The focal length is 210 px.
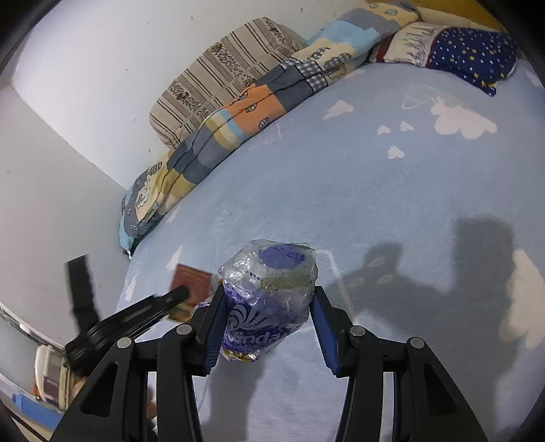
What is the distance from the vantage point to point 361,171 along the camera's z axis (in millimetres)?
279

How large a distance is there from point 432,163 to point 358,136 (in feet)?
0.530

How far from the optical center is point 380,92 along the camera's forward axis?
0.360m

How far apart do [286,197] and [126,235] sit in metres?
0.929

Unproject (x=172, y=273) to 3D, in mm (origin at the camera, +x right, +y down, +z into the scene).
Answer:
(-249, 101, 498)

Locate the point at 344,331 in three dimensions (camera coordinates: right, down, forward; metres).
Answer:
(0.030, 0.039, 0.073)

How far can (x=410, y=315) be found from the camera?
146mm

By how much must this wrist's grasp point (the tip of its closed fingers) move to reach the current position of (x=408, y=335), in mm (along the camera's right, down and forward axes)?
(122, 52, 7)

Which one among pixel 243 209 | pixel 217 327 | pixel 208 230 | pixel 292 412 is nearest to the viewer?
pixel 217 327

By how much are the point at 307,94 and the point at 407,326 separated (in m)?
0.703

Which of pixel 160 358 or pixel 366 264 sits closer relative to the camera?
pixel 160 358

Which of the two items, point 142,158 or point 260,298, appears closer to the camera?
point 260,298

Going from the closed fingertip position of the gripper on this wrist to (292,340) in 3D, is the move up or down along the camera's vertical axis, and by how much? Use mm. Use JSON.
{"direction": "down", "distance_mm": 80}

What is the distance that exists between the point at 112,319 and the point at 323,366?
20.0cm

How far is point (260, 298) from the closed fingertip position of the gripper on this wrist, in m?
0.034

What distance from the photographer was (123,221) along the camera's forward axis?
35.21 inches

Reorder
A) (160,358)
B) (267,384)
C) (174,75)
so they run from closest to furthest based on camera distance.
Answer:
(160,358) < (267,384) < (174,75)

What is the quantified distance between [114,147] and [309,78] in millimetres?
1140

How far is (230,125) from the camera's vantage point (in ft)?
2.131

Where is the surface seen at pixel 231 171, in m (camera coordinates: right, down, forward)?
(-0.114, -0.194, 0.615)

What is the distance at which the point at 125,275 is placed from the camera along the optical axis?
0.903 m

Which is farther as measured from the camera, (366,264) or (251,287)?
(366,264)

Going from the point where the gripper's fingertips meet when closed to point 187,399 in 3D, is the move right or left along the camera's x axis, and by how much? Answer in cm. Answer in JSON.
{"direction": "left", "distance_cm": 2.4}

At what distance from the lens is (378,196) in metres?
0.238

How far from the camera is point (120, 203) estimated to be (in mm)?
1079

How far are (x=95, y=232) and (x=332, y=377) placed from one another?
1214 millimetres

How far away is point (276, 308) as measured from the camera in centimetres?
9.6
